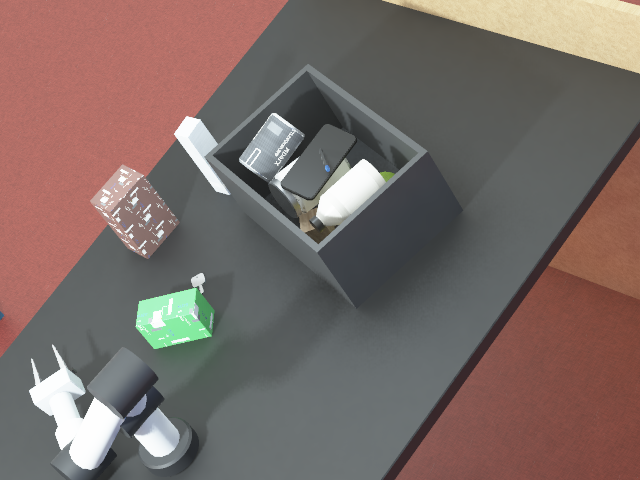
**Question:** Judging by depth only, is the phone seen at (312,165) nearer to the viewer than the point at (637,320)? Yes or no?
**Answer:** Yes.

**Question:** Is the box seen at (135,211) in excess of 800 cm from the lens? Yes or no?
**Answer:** No.

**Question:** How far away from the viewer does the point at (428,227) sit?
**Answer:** 360 cm.

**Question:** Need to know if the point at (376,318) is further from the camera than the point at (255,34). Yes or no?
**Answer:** No.

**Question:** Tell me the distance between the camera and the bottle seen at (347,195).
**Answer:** 358 cm.

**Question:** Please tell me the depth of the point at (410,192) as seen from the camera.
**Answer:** 354 cm.

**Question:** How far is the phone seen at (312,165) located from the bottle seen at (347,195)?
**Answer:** 13 cm.

